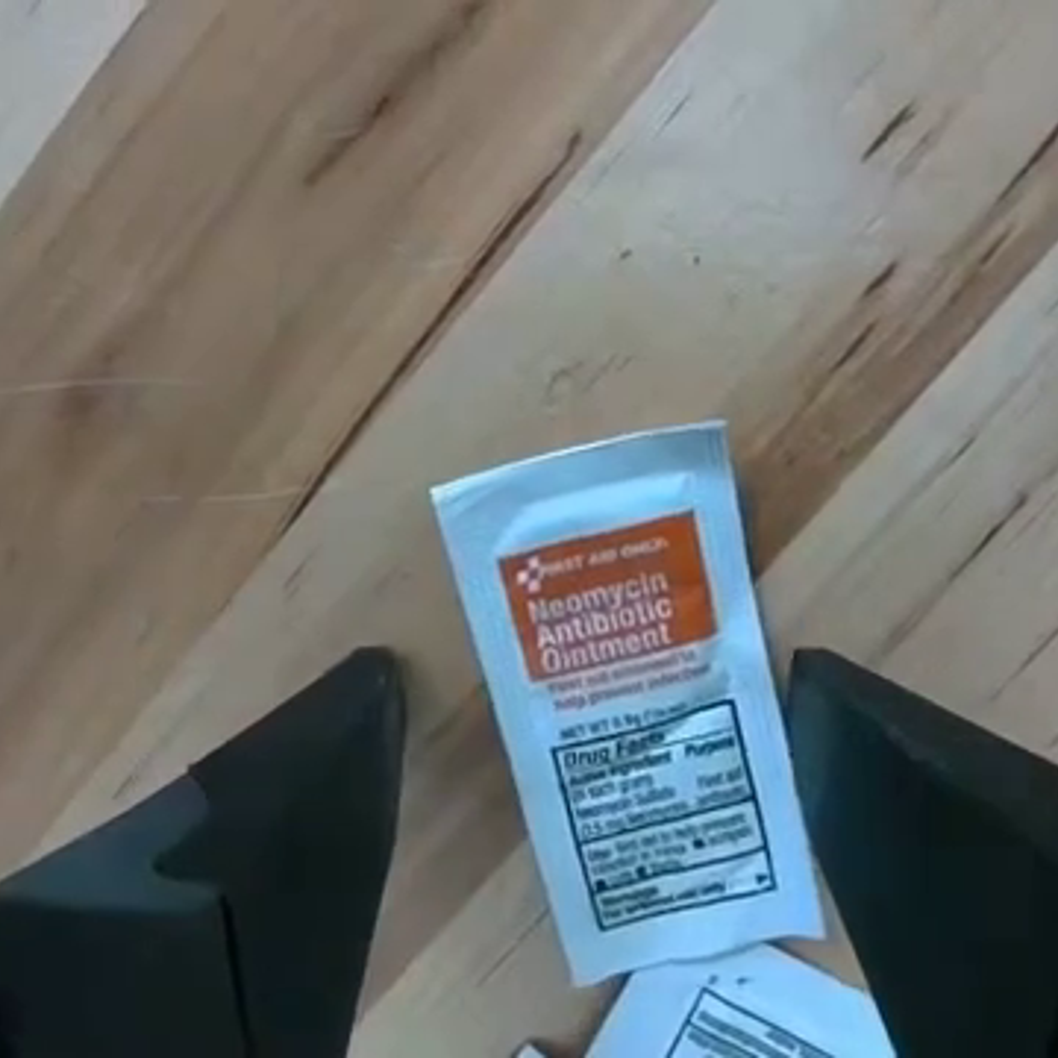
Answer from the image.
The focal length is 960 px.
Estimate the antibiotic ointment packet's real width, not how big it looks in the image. 2.6 cm
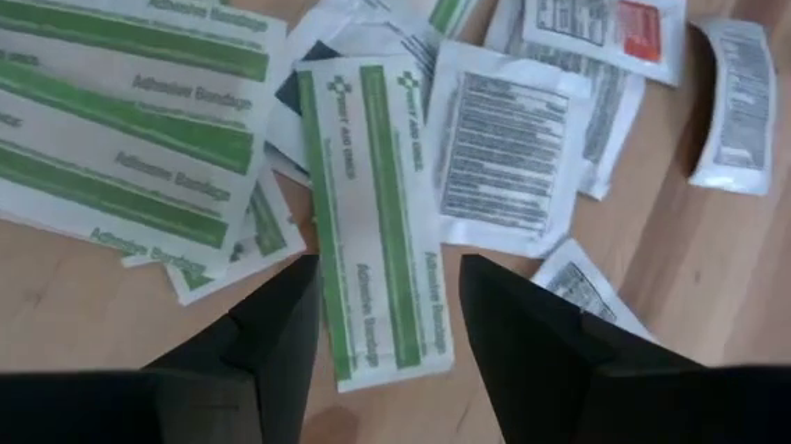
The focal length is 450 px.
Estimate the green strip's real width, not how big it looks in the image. 3.4 cm
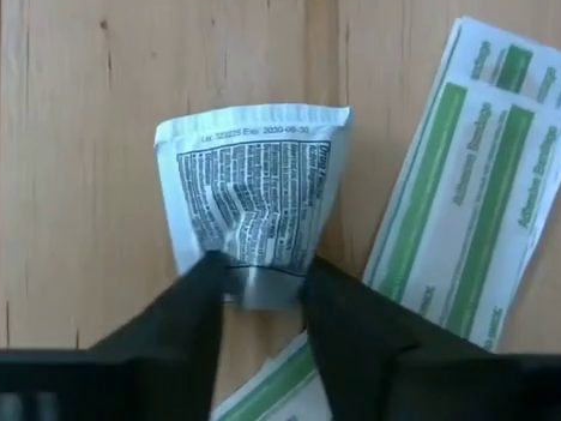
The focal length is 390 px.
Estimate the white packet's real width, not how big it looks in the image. 3.8 cm
